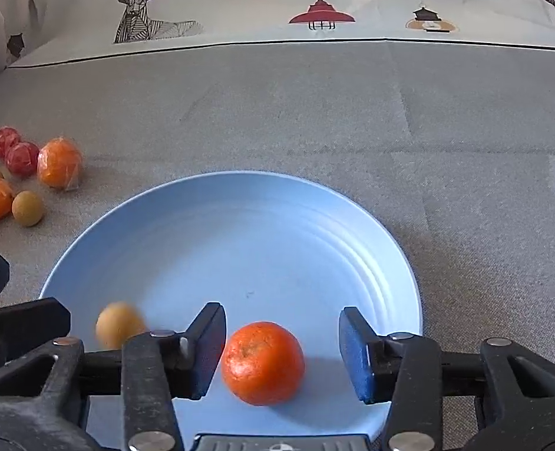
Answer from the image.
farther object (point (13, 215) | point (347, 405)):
point (13, 215)
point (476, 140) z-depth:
0.332 meters
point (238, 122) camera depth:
0.373 meters
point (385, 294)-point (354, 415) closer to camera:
point (354, 415)
